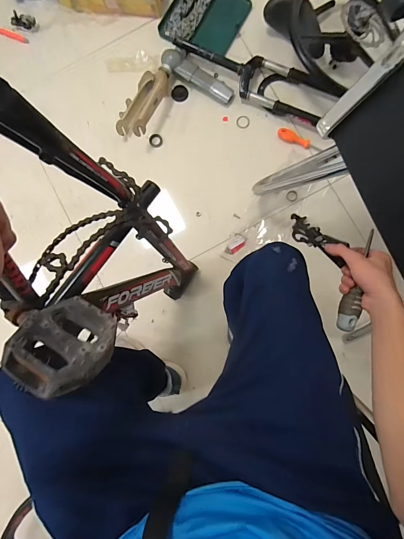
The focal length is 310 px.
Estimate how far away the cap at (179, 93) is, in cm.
105.7
